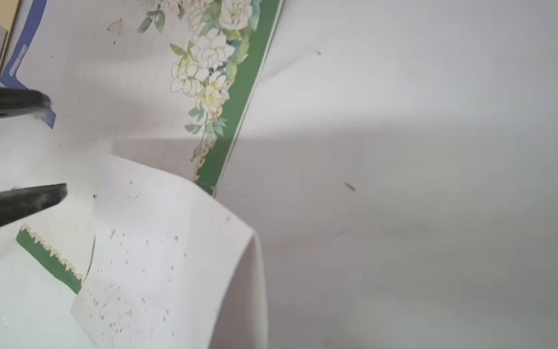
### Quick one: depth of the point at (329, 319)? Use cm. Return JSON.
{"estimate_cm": 12.0}

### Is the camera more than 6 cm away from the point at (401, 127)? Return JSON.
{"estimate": true}

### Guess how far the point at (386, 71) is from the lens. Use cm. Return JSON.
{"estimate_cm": 12.5}

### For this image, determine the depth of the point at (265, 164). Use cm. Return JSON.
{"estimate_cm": 13.5}

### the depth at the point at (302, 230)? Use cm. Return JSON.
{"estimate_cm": 12.7}

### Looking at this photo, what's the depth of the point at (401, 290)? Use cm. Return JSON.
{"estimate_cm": 11.4}

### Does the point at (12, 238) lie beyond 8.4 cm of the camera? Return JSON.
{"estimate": true}

